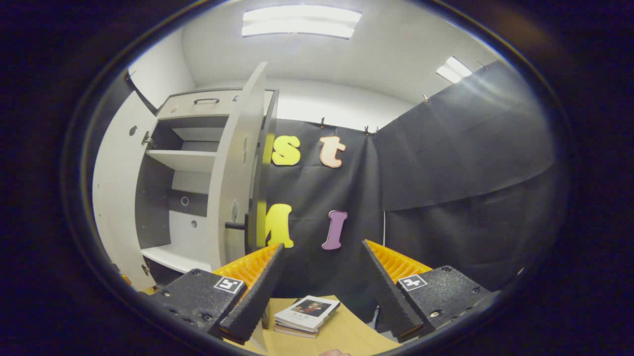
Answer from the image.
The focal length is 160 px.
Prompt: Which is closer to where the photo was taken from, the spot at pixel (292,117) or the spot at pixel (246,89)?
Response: The spot at pixel (246,89)

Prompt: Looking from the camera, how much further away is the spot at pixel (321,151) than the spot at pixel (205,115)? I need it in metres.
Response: About 0.641 metres

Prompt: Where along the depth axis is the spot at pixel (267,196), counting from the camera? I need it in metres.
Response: About 0.891 metres

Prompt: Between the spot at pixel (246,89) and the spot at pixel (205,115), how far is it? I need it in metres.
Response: About 0.363 metres

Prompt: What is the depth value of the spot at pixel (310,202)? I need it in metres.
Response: About 0.943 metres

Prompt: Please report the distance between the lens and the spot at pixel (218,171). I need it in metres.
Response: About 0.152 metres

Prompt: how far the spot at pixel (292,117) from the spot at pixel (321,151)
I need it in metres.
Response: About 0.419 metres

